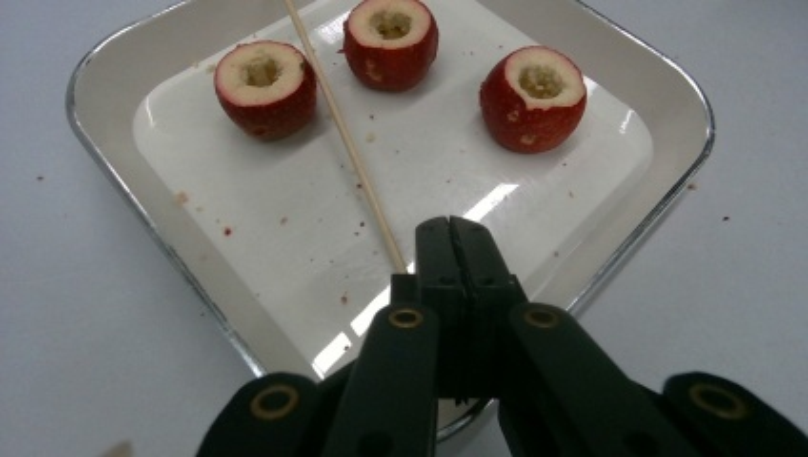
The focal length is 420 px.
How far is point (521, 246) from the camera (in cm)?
11.9
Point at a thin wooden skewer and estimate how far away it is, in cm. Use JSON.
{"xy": [393, 252], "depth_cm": 11.5}
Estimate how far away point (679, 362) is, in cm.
10.9
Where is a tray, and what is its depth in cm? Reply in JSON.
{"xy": [250, 208], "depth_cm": 12.0}
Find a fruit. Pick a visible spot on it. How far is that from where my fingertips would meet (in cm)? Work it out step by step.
Where the fingertips would meet: at (439, 256), depth ≈ 11.4 cm
Fruit: at (530, 90), depth ≈ 12.2 cm
Ahead = object depth − fingertip depth = 12.2 − 11.4 = 0.8 cm
Right of the fingertips ≈ 2.8 cm
Down from the fingertips ≈ -4.8 cm
Distance = √(ahead² + right² + down²) = √(0.8² + 2.8² + (-4.8)²) = 5.6 cm
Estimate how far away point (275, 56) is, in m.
0.123
